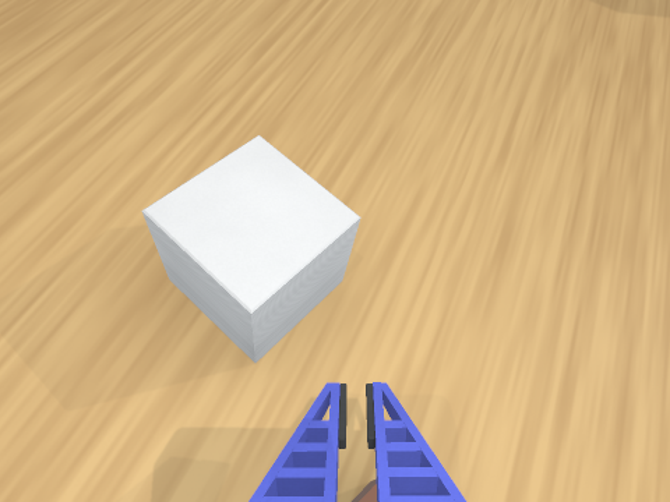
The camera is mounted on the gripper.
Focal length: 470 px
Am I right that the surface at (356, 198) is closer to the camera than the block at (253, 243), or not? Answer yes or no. no
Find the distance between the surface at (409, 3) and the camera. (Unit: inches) 12.6 in
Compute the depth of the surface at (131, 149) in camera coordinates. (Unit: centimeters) 22.8 cm
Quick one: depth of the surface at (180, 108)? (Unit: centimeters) 24.5 cm
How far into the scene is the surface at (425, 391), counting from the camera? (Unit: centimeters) 18.5 cm
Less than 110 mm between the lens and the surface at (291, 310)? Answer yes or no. no
